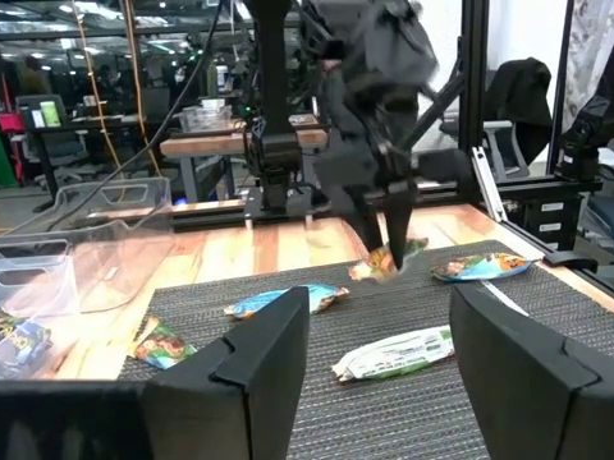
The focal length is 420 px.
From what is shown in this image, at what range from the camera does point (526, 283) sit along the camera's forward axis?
1.559ft

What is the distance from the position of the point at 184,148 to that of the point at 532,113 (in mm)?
2073

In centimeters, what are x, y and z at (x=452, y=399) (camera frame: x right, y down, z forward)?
(11.5, 13.5, 31.7)

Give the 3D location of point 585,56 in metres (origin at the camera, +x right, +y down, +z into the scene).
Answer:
(1.825, -1.141, 2.549)

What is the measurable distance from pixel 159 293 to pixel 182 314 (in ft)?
0.24

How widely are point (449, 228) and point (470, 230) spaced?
0.03 metres

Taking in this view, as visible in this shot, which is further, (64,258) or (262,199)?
(262,199)

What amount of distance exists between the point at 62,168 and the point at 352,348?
4690 millimetres

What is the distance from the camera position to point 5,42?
3.91 m

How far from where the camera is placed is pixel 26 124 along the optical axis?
12.316 feet

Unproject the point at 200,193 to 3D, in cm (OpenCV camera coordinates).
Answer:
(-52.9, -18.2, 213.4)

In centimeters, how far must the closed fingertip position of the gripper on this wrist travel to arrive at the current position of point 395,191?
29.2

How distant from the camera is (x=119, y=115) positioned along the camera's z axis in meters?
4.17

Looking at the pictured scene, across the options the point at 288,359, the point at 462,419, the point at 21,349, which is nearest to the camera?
the point at 288,359

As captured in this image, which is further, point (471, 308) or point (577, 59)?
point (577, 59)

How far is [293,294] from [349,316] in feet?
1.18

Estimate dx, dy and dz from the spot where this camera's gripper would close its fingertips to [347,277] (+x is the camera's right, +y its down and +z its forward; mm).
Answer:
(33, 42, 426)

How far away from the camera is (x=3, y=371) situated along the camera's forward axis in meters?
0.36

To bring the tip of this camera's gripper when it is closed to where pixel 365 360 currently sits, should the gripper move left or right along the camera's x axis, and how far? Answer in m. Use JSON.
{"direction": "right", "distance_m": 0.030}

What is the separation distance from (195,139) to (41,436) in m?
2.02

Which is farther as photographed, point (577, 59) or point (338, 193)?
point (577, 59)

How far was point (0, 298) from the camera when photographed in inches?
18.79

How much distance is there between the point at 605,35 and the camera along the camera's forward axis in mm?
2362

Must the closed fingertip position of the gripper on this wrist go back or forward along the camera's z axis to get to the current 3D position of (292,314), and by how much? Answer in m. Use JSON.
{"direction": "back", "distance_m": 0.021}

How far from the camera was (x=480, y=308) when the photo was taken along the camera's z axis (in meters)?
0.09

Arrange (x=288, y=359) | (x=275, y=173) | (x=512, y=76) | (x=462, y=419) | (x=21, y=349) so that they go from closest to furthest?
(x=288, y=359) < (x=462, y=419) < (x=21, y=349) < (x=275, y=173) < (x=512, y=76)

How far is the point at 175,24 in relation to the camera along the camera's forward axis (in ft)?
13.27
